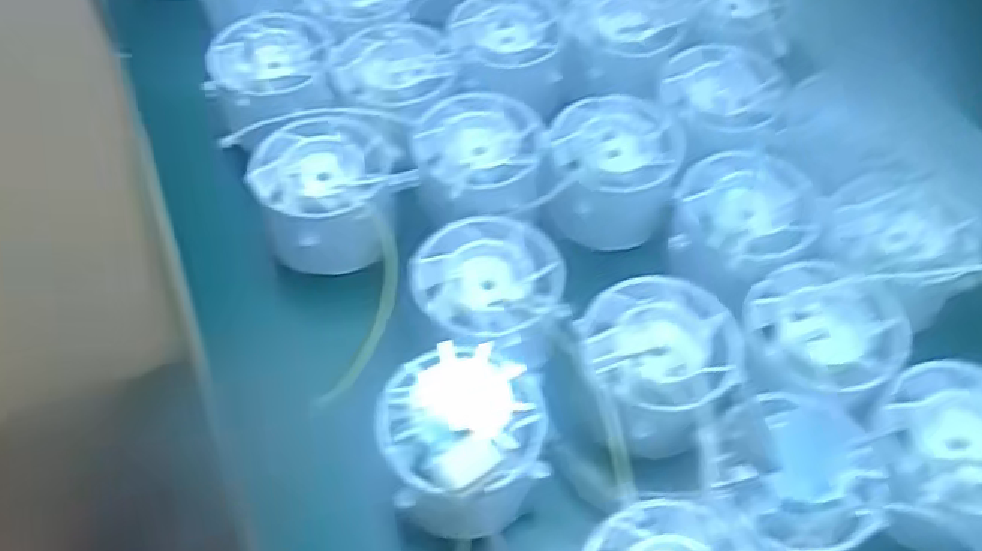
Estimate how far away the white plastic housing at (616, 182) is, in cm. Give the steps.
Edges: (616, 94), (616, 251)
Actual size ≈ 6.0 cm
Size in the image = 251 − 94 = 157 px
Focal length ≈ 870 px
Depth = focal length × actual size / size in the image = 870 × 6.0 / 157 = 33.2 cm
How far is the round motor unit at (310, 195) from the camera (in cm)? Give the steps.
Edges: (321, 115), (321, 275)
Actual size ≈ 6.0 cm
Size in the image = 275 − 115 = 160 px
Depth = focal length × actual size / size in the image = 870 × 6.0 / 160 = 32.6 cm
